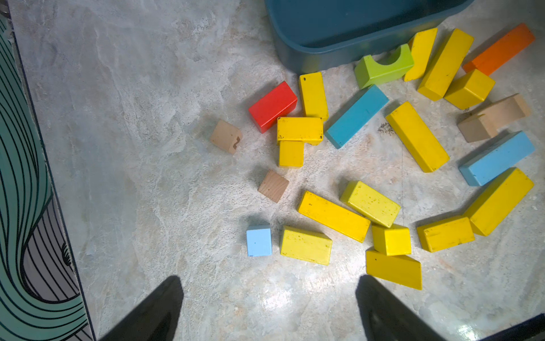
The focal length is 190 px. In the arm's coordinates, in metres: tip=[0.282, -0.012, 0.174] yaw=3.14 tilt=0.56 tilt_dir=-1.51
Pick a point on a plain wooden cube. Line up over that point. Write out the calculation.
Plain wooden cube: at (226, 137)
Going straight down, the gripper lands at: (274, 223)
Error right in the image ≈ -0.058 m
Error up in the image ≈ 0.102 m
Image right, in the arm's axes = (cos(yaw), sin(yaw)) = (cos(3.14), sin(3.14)) = (-1.000, 0.002)
Image up, in the arm's axes = (-sin(yaw), cos(yaw)) = (-0.002, -1.000)
Move = error right · image right + error up · image up = -0.058 · (-1.000, 0.002) + 0.102 · (-0.002, -1.000) = (0.058, -0.102) m
New position = tip + move = (0.282, -0.012) + (0.058, -0.102) = (0.340, -0.114) m
Length of the move = √(0.058² + (-0.102)²) = 0.117 m
Already lined up (within 0.02 m)? 0.117 ≥ 0.02, so no
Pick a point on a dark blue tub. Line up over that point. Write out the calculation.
Dark blue tub: at (326, 33)
Going straight down, the gripper lands at: (274, 223)
Error right in the image ≈ 0.077 m
Error up in the image ≈ 0.247 m
Image right, in the arm's axes = (cos(yaw), sin(yaw)) = (cos(3.14), sin(3.14)) = (-1.000, 0.002)
Image up, in the arm's axes = (-sin(yaw), cos(yaw)) = (-0.002, -1.000)
Move = error right · image right + error up · image up = 0.077 · (-1.000, 0.002) + 0.247 · (-0.002, -1.000) = (-0.077, -0.247) m
New position = tip + move = (0.282, -0.012) + (-0.077, -0.247) = (0.205, -0.259) m
Length of the move = √((-0.077)² + (-0.247)²) = 0.259 m
Already lined up (within 0.02 m)? 0.259 ≥ 0.02, so no
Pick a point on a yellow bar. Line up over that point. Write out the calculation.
Yellow bar: at (320, 210)
Going straight down, the gripper lands at: (274, 223)
Error right in the image ≈ 0.060 m
Error up in the image ≈ 0.017 m
Image right, in the arm's axes = (cos(yaw), sin(yaw)) = (cos(3.14), sin(3.14)) = (-1.000, 0.002)
Image up, in the arm's axes = (-sin(yaw), cos(yaw)) = (-0.002, -1.000)
Move = error right · image right + error up · image up = 0.060 · (-1.000, 0.002) + 0.017 · (-0.002, -1.000) = (-0.060, -0.017) m
New position = tip + move = (0.282, -0.012) + (-0.060, -0.017) = (0.222, -0.029) m
Length of the move = √((-0.060)² + (-0.017)²) = 0.062 m
Already lined up (within 0.02 m)? 0.062 ≥ 0.02, so no
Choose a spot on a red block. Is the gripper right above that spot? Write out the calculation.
Red block: at (277, 104)
Going straight down, the gripper lands at: (274, 223)
Error right in the image ≈ 0.006 m
Error up in the image ≈ 0.141 m
Image right, in the arm's axes = (cos(yaw), sin(yaw)) = (cos(3.14), sin(3.14)) = (-1.000, 0.002)
Image up, in the arm's axes = (-sin(yaw), cos(yaw)) = (-0.002, -1.000)
Move = error right · image right + error up · image up = 0.006 · (-1.000, 0.002) + 0.141 · (-0.002, -1.000) = (-0.006, -0.141) m
New position = tip + move = (0.282, -0.012) + (-0.006, -0.141) = (0.276, -0.153) m
Length of the move = √((-0.006)² + (-0.141)²) = 0.141 m
Lined up (within 0.02 m)? 0.141 ≥ 0.02, so no
